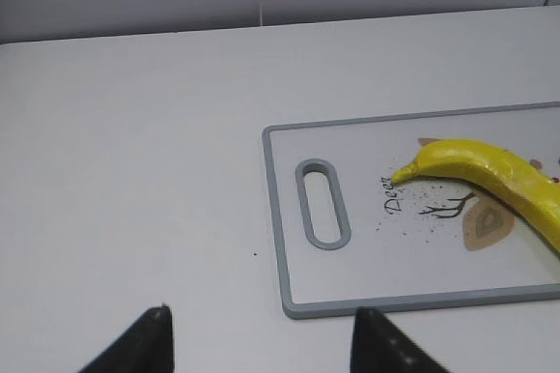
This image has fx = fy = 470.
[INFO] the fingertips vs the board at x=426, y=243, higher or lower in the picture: Lower.
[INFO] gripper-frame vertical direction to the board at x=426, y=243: Down.
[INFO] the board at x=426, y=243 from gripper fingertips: 320 mm.
